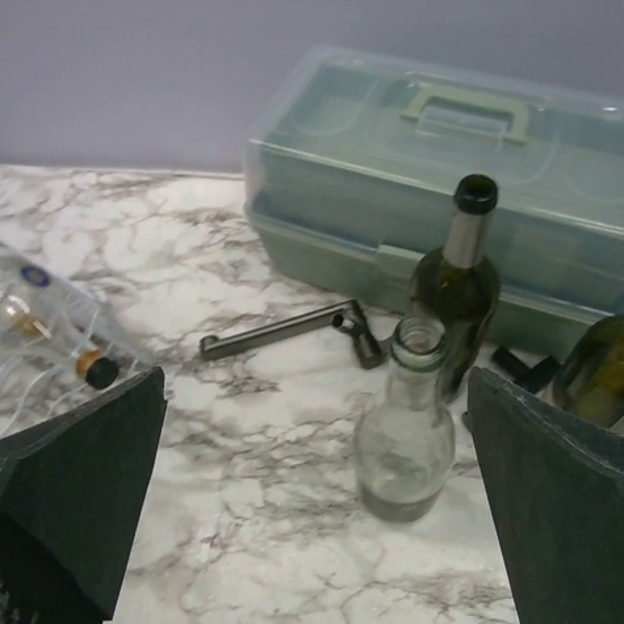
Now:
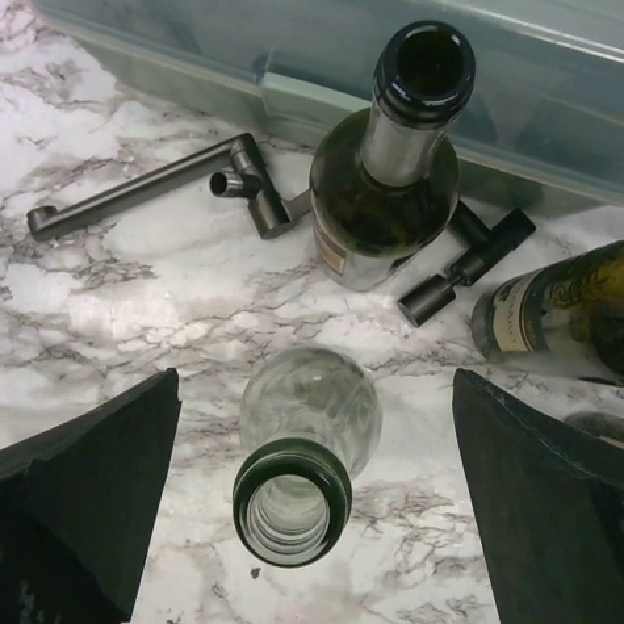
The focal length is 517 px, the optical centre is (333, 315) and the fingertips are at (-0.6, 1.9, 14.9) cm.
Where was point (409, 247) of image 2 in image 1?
[470, 322]
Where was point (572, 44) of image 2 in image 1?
[561, 218]
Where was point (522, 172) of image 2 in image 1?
[546, 309]
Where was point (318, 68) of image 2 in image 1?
[413, 244]
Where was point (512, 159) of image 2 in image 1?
[539, 301]
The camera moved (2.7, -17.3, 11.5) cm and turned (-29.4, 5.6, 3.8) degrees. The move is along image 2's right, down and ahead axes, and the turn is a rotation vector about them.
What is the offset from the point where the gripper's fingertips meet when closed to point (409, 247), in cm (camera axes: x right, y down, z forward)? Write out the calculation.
Same point in image 1: (470, 322)
Lens distortion: small
With the camera's turn undone = (470, 322) rotated by (29.4, -5.6, -3.8) degrees = (422, 27)
Disparity in y = 27 - 247 = -220 px
Pixels from centre = 27 - 315 = -288 px
Depth = (focal length * move down - pixels from centre * move ahead) / disparity = (517 * (-17.3) - (-288) * 11.5) / (-220) = (-8944.1 - (-3312)) / (-220) = -5632.1 / (-220) = 25.6 cm
Right of the camera = (x - centre x) * depth / focal length = (409 - 333) * 25.6 / 517 = 3.8 cm
Down from the camera = (y - centre y) * depth / focal length = (247 - 315) * 25.6 / 517 = -3.4 cm
Offset = (right, down, depth) - fingertips = (3.8, -3.4, 25.6) - (-0.6, 1.9, 14.9) = (4.4, -5.3, 10.7) cm
If I closed now, would that point be between the fingertips? no
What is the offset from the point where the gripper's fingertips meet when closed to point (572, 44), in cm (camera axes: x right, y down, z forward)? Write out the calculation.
Same point in image 1: (561, 218)
Lens distortion: small
With the camera's turn undone = (561, 218) rotated by (29.4, -5.6, -3.8) degrees = (538, -125)
Disparity in y = -125 - 44 = -169 px
Pixels from centre = -125 - 315 = -440 px
Depth = (focal length * move down - pixels from centre * move ahead) / disparity = (517 * (-17.3) - (-440) * 11.5) / (-169) = (-8944.1 - (-5060)) / (-169) = -3884.1 / (-169) = 23.0 cm
Right of the camera ~ 10.8 cm
Down from the camera ~ -12.3 cm
Offset = (right, down, depth) - fingertips = (10.8, -12.3, 23.0) - (-0.6, 1.9, 14.9) = (11.4, -14.2, 8.1) cm
If I closed now, would that point be between the fingertips? no
